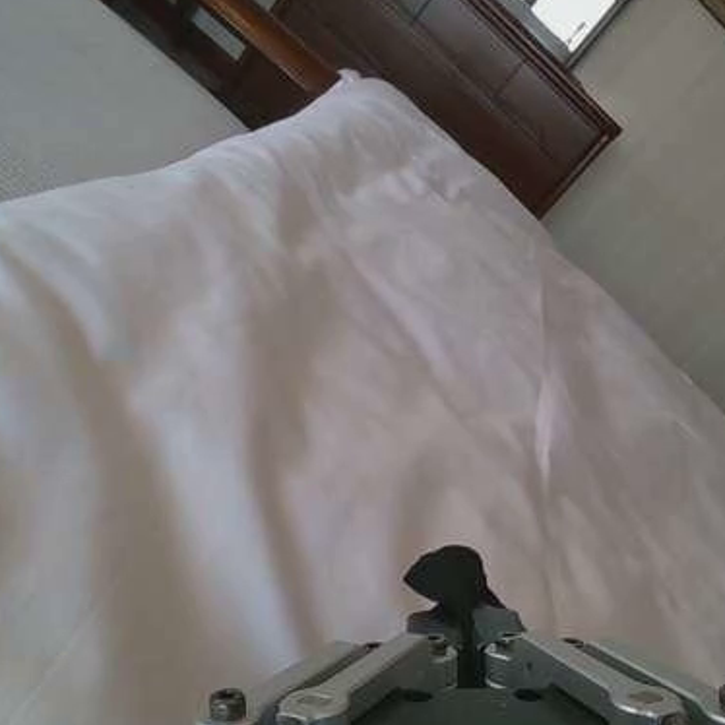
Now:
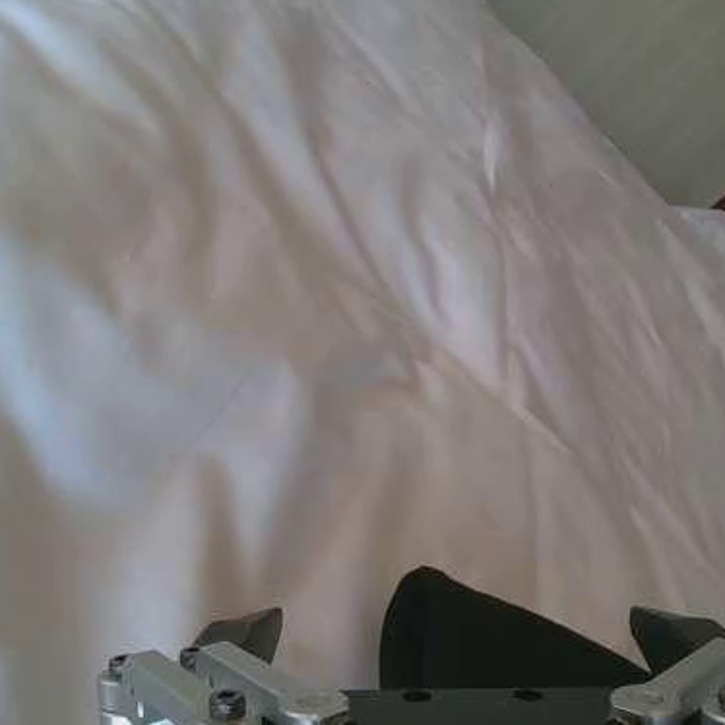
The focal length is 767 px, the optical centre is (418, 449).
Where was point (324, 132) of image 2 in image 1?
[295, 435]
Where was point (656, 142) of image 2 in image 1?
out of view
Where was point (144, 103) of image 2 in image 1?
out of view
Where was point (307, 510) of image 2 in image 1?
out of view
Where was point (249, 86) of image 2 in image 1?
[178, 379]
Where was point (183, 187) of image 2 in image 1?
out of view
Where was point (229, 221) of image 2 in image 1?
out of view
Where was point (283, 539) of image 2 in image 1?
out of view
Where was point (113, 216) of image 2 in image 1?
out of view
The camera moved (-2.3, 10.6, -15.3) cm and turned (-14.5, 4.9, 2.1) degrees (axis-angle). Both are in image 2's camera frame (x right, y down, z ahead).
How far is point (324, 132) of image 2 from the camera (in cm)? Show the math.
Match in image 1: (295, 435)
Lens distortion: small
Without the rotation = (295, 435) rotated by (14.5, -4.9, -2.1) degrees = (216, 240)
Disparity in x = 216 - 324 = -108 px
Pixels from centre = 216 - 418 = -202 px
Depth = (focal length × move right - pixels from centre × move ahead) / disparity = (767 × (-2.3) - (-202) × (-15.3)) / (-108) = (-1764.1 - 3090.6) / (-108) = -4854.7 / (-108) = 45.0 cm
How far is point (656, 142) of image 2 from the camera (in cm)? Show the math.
Match in image 1: out of view, so can't triangulate
Depth ≈ 343.2 cm
